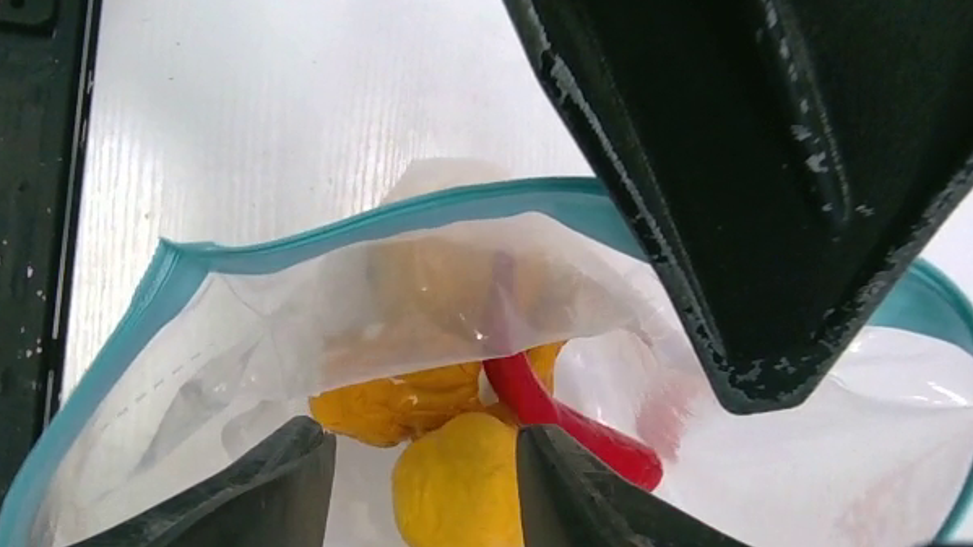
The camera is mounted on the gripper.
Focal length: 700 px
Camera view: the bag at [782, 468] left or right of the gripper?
right
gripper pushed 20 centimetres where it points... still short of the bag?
no
